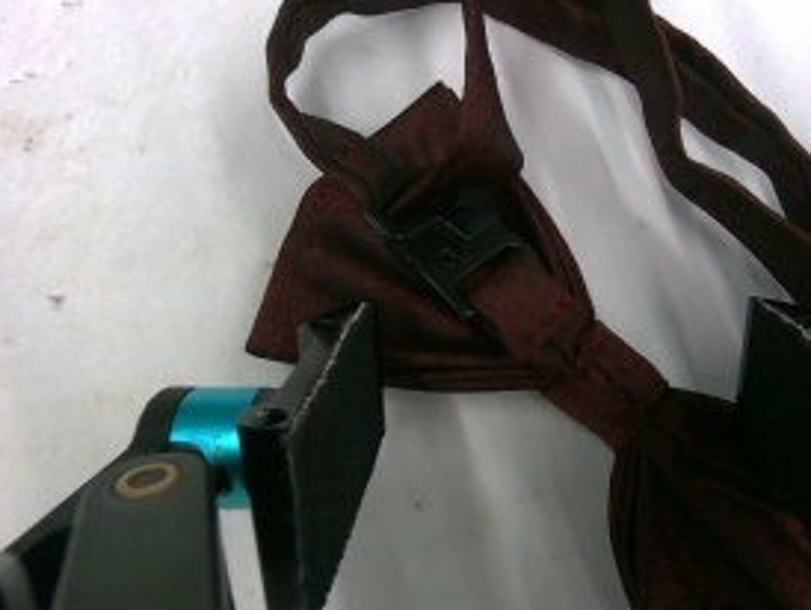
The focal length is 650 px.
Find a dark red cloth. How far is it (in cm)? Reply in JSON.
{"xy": [744, 605], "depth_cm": 8.6}
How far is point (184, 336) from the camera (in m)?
0.12
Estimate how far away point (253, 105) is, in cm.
12.3
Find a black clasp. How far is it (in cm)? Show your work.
Position in the image: (448, 241)
Edges: (415, 270), (484, 193)
Size in the image = √((484 - 415)² + (270 - 193)²) = 103 px
Physical size ≈ 1.6 cm
Depth = focal length · physical size / size in the image = 650 · 1.6 / 103 = 10.1 cm
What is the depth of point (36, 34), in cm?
12.2
